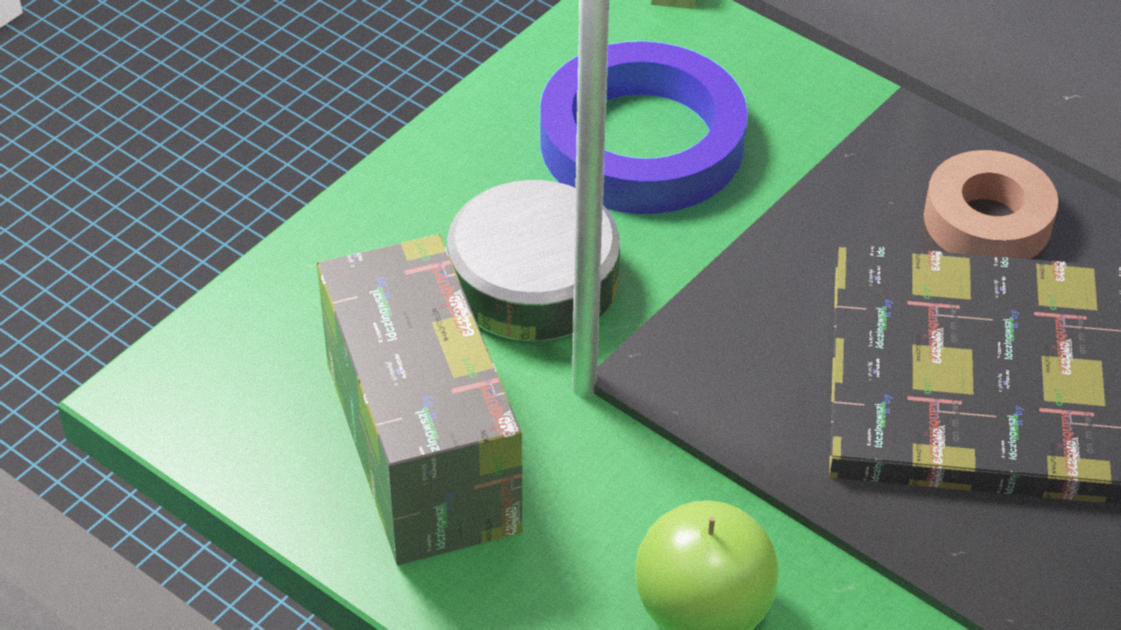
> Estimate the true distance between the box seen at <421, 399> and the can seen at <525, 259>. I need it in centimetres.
13.5
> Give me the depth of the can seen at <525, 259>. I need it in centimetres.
103.3
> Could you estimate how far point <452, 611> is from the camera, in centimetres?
93.7
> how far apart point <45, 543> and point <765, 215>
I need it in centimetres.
66.0
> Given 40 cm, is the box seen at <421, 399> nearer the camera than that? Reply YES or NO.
NO.
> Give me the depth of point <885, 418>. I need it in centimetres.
98.4
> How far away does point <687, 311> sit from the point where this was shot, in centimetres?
104.9
